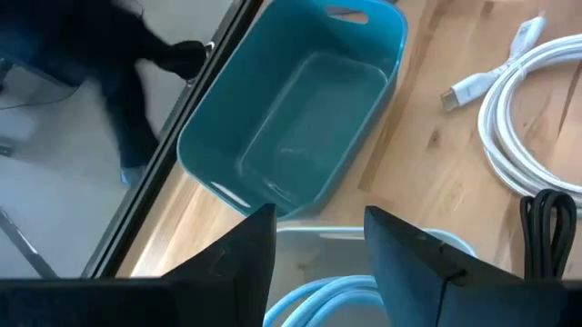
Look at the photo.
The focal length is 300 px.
For this photo, is the point at (45, 104) or the point at (545, 241) closer to the camera?
The point at (545, 241)

Looking at this photo, what's the depth of the point at (278, 154)?
Approx. 31.5cm

Estimate the distance from the camera to the point at (239, 101).
Approx. 30.6cm

distance the point at (239, 101) and the point at (236, 173)
Approx. 7.7cm

Is the camera more than 60cm away from the point at (236, 173)? Answer yes or no.
No

How much distance separates the camera from the point at (248, 208)?
Approx. 23.3cm

